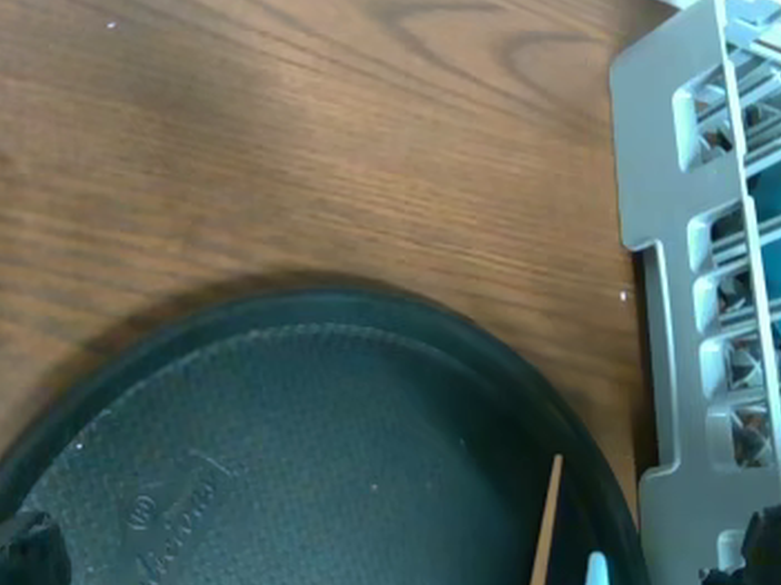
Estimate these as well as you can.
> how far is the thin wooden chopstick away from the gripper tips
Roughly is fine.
346 millimetres
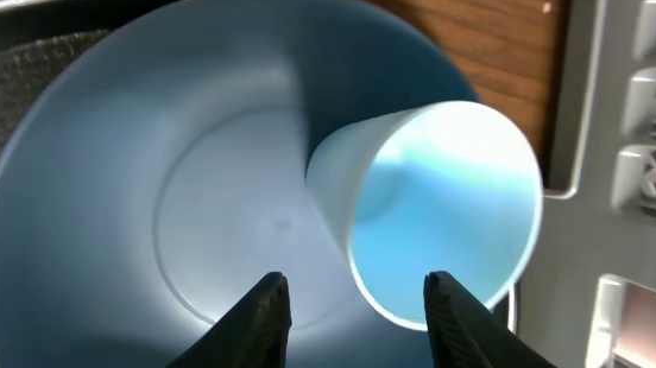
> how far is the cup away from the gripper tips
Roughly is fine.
91 millimetres
